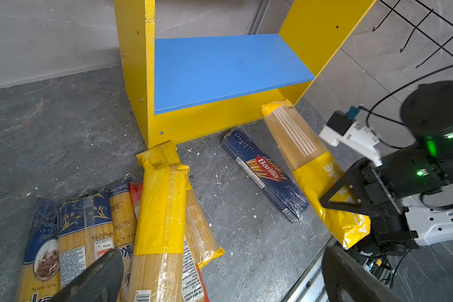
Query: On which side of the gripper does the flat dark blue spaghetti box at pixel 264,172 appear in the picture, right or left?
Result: Right.
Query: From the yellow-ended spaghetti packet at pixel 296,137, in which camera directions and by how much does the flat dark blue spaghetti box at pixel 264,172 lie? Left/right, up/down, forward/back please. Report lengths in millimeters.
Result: Left by 35 mm, down by 79 mm, forward by 132 mm.
